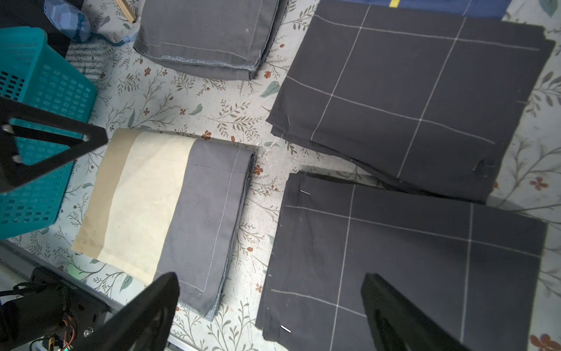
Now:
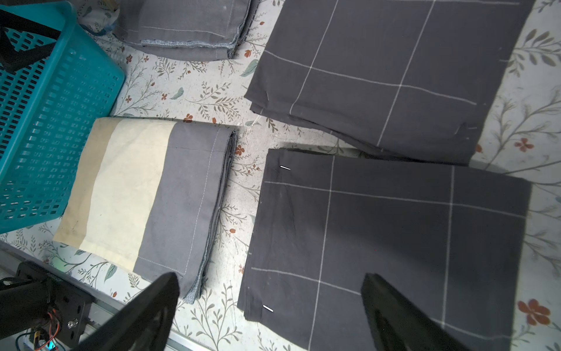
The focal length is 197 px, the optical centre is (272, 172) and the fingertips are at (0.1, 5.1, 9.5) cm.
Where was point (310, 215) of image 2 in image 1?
[329, 240]
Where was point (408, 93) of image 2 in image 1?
[427, 128]
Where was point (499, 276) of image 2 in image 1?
[514, 313]
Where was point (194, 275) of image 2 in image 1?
[214, 293]
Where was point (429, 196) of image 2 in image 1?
[448, 230]
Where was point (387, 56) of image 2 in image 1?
[408, 89]
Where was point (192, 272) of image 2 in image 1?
[211, 290]
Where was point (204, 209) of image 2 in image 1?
[224, 228]
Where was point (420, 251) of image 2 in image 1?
[438, 283]
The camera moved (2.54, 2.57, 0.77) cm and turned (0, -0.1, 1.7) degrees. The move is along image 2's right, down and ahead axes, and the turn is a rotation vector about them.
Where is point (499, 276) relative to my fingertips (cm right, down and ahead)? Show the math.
Match in image 1: (514, 313)
Lens distortion: small, but non-square pixels can throw off triangulation
Depth by eye: about 15.6 cm
Right of the camera: about 18.1 cm
Down from the camera: about 7.7 cm
From the fingertips = (right, down, depth) - fingertips = (18.1, 7.7, 15.6) - (0.1, 5.1, 9.5) = (18.0, 2.6, 6.1) cm
Between the fingers? no
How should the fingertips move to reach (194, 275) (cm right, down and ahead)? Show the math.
Match in image 1: (214, 293)
Lens distortion: small
Without the rotation = (214, 293) rotated by (0, 0.1, -1.7) degrees = (218, 295)
Disparity in x = 218 - 194 = 24 px
Pixels from centre = 218 - 272 = -54 px
Depth = (focal length * move right - pixels from centre * move ahead) / disparity = (197 * 2.54 - (-54) * 0.77) / 24 = (500.38 - (-41.58)) / 24 = 541.96 / 24 = 22.6 cm
Right of the camera: about -8.9 cm
Down from the camera: about 11.1 cm
From the fingertips = (right, down, depth) - fingertips = (-8.9, 11.1, 22.6) - (0.1, 5.1, 9.5) = (-9.0, 6.0, 13.1) cm
Between the fingers? no
